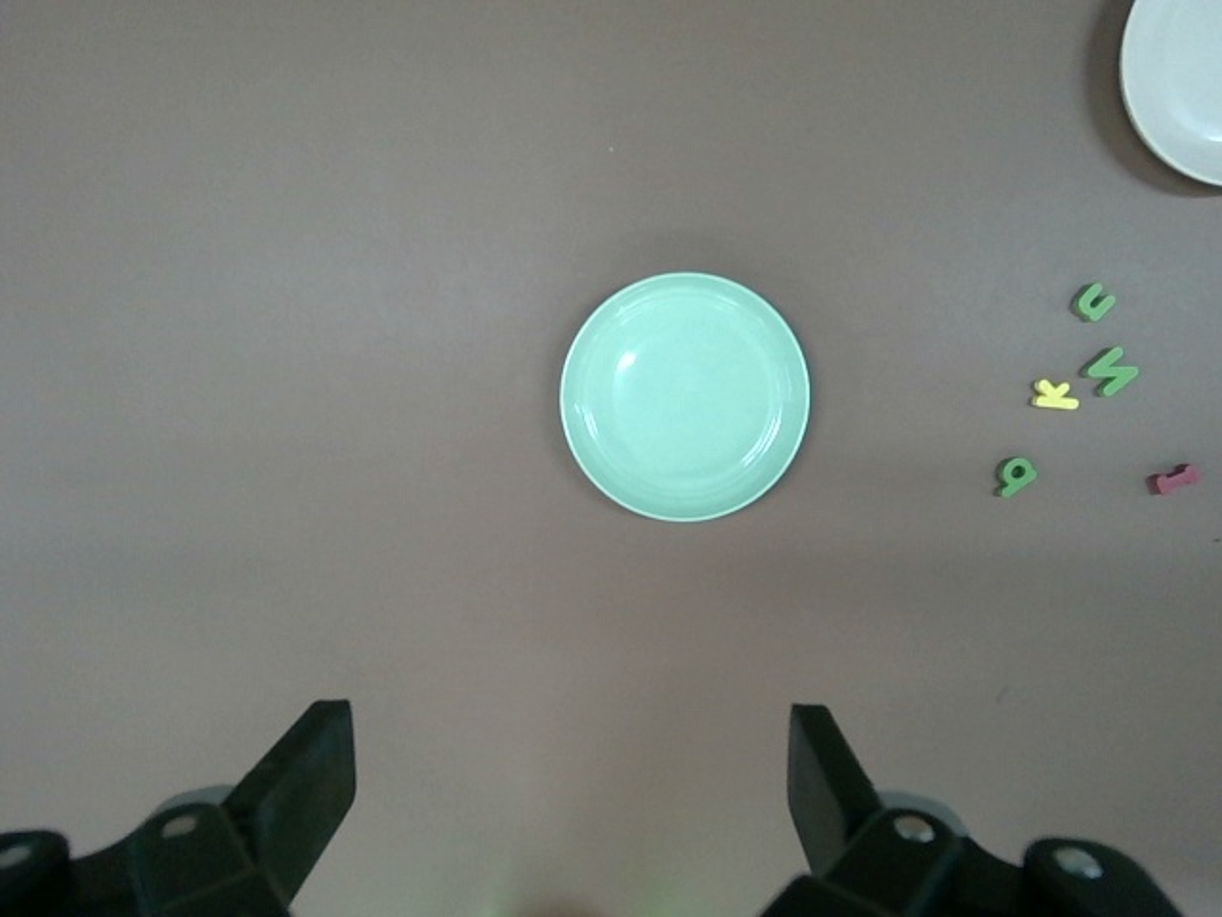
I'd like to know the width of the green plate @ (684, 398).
20.1 centimeters.
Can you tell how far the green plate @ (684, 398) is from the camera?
61.7 centimeters.
